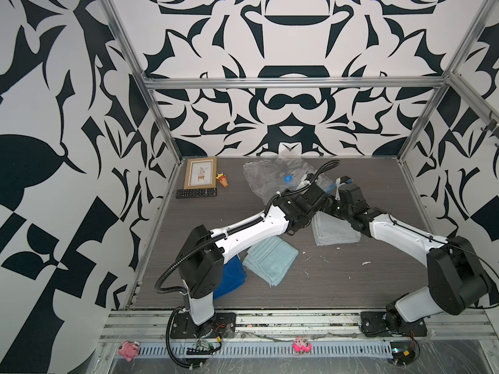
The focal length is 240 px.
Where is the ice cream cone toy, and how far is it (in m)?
(220, 176), 1.102 m
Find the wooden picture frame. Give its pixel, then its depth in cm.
(201, 172), 114.5 cm
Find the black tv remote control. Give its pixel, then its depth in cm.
(180, 193), 105.1 cm
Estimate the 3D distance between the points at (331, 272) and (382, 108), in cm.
74.1
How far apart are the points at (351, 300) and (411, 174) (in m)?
0.742
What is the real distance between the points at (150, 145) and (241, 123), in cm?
40.6
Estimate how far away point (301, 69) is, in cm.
92.3
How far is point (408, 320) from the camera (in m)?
0.628
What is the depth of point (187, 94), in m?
0.997
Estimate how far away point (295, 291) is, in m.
0.827
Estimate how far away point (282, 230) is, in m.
0.566
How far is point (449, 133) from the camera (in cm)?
93.5
